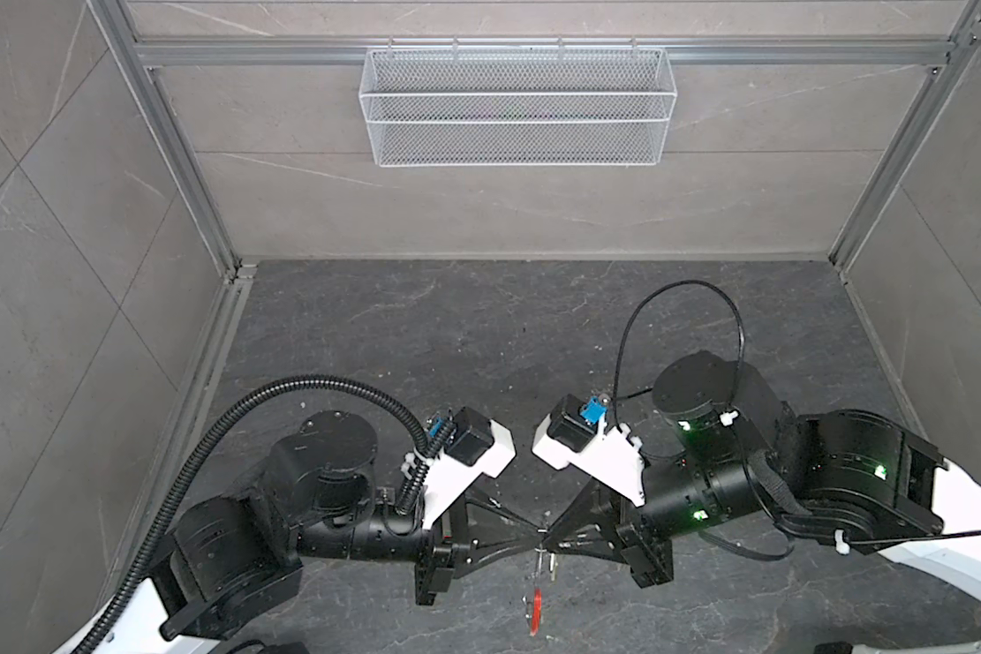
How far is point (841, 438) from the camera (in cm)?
42.4
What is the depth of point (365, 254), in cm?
126.0
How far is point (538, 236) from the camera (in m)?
1.226
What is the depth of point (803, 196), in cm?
116.9
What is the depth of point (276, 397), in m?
0.421
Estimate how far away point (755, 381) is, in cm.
42.4
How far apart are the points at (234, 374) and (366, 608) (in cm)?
45.7
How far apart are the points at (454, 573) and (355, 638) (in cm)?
38.1
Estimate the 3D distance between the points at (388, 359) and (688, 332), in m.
0.520
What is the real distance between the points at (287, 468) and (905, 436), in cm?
40.5
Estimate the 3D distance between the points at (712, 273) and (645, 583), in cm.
83.0
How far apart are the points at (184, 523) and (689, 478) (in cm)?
36.0
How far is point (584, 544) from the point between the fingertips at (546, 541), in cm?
3.4
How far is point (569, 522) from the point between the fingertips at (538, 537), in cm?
4.2
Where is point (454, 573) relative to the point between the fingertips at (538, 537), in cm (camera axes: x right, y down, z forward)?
-6.9, 2.1, -2.3
